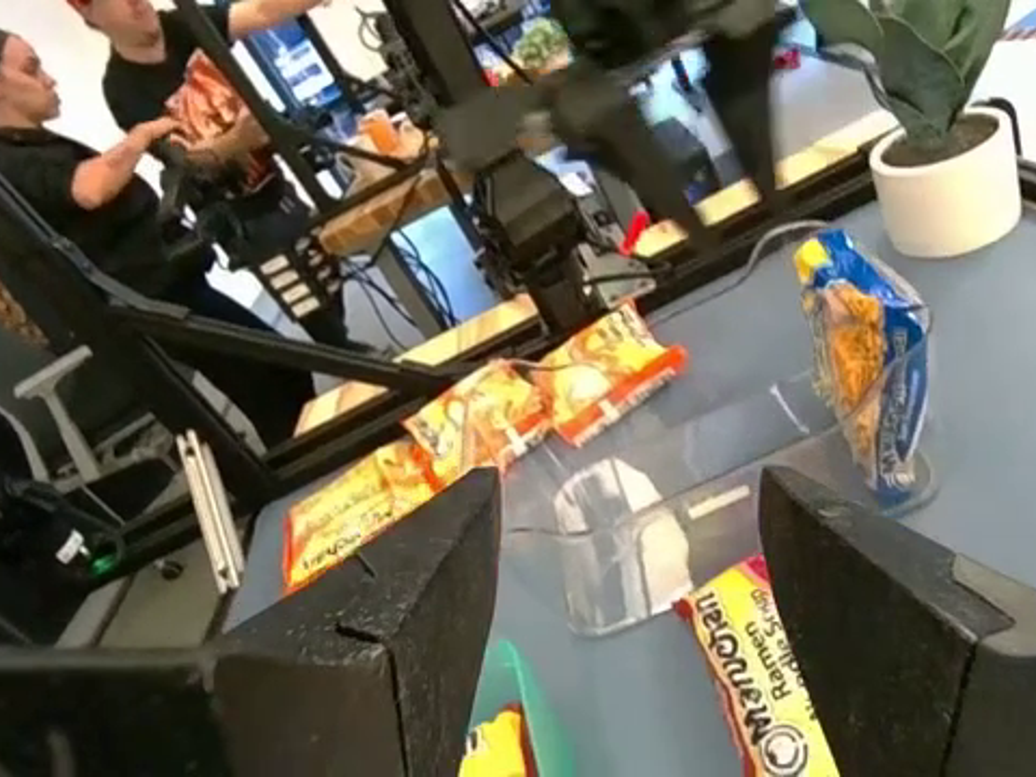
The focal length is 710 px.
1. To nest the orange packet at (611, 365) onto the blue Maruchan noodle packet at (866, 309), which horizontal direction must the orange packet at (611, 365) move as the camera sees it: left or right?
right
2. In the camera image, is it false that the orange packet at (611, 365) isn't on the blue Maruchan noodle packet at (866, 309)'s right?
no
